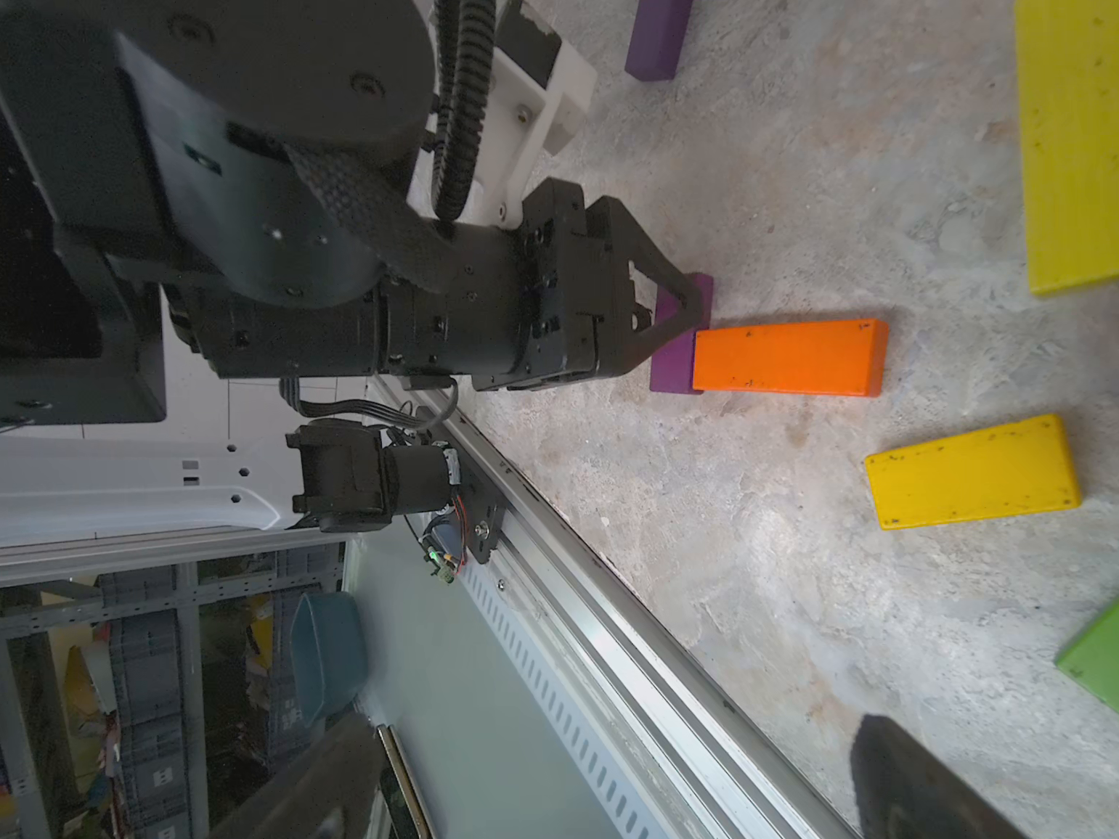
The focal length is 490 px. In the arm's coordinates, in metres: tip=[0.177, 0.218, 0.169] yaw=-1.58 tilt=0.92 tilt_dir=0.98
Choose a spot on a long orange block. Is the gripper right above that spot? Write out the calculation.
Long orange block: at (802, 356)
Spot straight below the gripper: (905, 585)
Error right in the picture ~ -0.037 m
Error up in the picture ~ 0.092 m
Picture right, in the arm's axes = (cos(yaw), sin(yaw)) = (cos(-1.58), sin(-1.58)) = (-0.009, -1.000)
Picture up, in the arm's axes = (-sin(yaw), cos(yaw)) = (1.000, -0.009)
Move = error right * picture right + error up * picture up = -0.037 * (-0.009, -1.000) + 0.092 * (1.000, -0.009) = (0.092, 0.036) m
New position = tip + move = (0.177, 0.218) + (0.092, 0.036) = (0.269, 0.254) m
Distance to move = sqrt(0.092**2 + 0.036**2) = 0.099 m
Lined up (within 0.02 m)? 0.099 >= 0.02, so no
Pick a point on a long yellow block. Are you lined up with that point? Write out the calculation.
Long yellow block: at (995, 472)
Spot straight below the gripper: (905, 585)
Error right in the picture ~ 0.033 m
Error up in the picture ~ 0.046 m
Picture right, in the arm's axes = (cos(yaw), sin(yaw)) = (cos(-1.58), sin(-1.58)) = (-0.009, -1.000)
Picture up, in the arm's axes = (-sin(yaw), cos(yaw)) = (1.000, -0.009)
Move = error right * picture right + error up * picture up = 0.033 * (-0.009, -1.000) + 0.046 * (1.000, -0.009) = (0.046, -0.033) m
New position = tip + move = (0.177, 0.218) + (0.046, -0.033) = (0.223, 0.185) m
Distance to move = sqrt(0.046**2 + (-0.033)**2) = 0.057 m
Lined up (within 0.02 m)? 0.057 >= 0.02, so no
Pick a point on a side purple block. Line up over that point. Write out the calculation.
Side purple block: at (671, 363)
Spot straight below the gripper: (905, 585)
Error right in the picture ~ -0.114 m
Error up in the picture ~ 0.098 m
Picture right, in the arm's axes = (cos(yaw), sin(yaw)) = (cos(-1.58), sin(-1.58)) = (-0.009, -1.000)
Picture up, in the arm's axes = (-sin(yaw), cos(yaw)) = (1.000, -0.009)
Move = error right * picture right + error up * picture up = -0.114 * (-0.009, -1.000) + 0.098 * (1.000, -0.009) = (0.099, 0.113) m
New position = tip + move = (0.177, 0.218) + (0.099, 0.113) = (0.276, 0.331) m
Distance to move = sqrt(0.099**2 + 0.113**2) = 0.150 m
Lined up before moving (within 0.02 m)? 0.150 >= 0.02, so no
